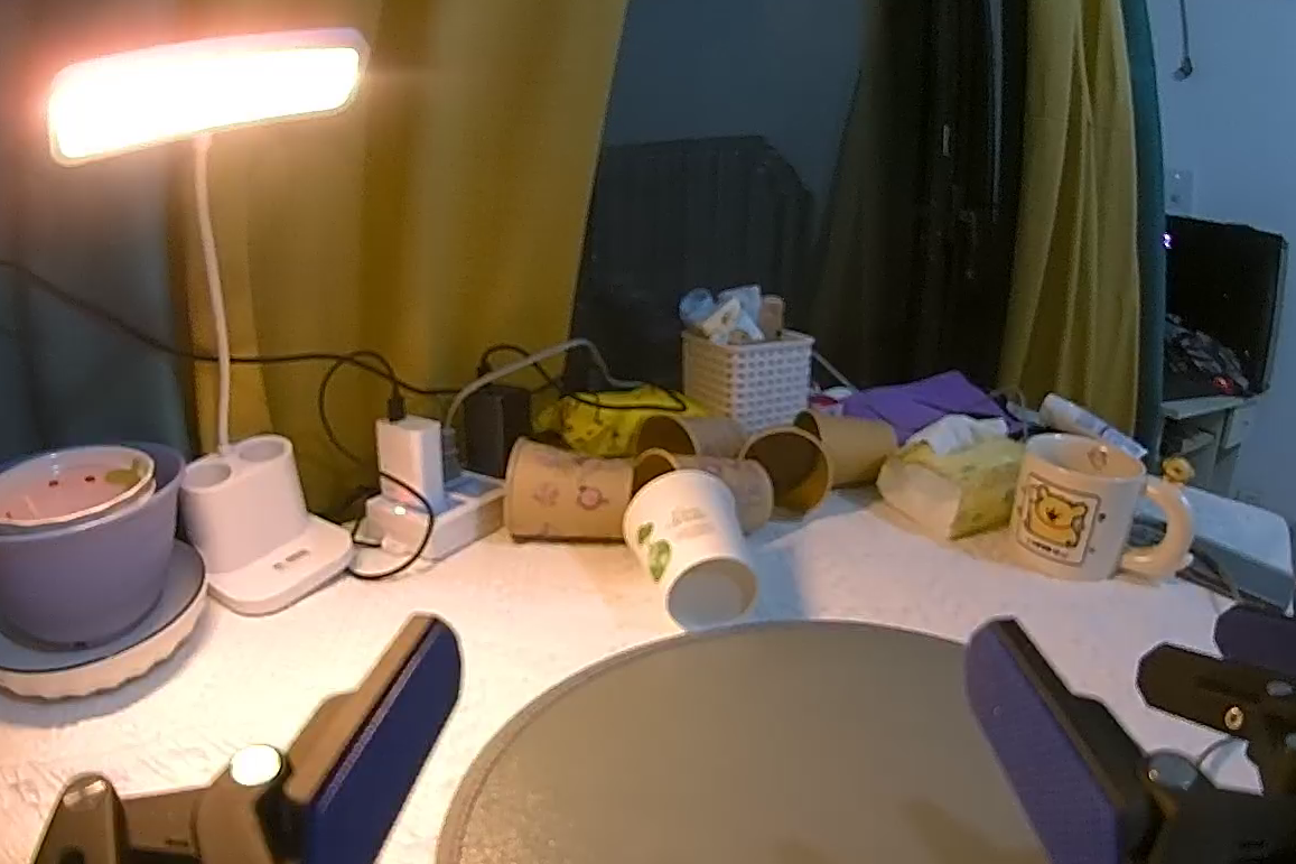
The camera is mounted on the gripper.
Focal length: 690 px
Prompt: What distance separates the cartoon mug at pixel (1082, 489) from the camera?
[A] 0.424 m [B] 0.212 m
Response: [A]

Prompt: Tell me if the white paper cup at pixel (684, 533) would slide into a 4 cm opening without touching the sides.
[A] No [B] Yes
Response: [A]

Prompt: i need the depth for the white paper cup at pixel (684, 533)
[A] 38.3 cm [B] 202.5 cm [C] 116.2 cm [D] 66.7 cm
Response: [A]

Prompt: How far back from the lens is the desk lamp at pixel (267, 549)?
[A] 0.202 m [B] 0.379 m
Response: [B]

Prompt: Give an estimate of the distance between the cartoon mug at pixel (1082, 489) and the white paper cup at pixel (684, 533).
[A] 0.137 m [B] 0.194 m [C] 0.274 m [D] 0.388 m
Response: [C]

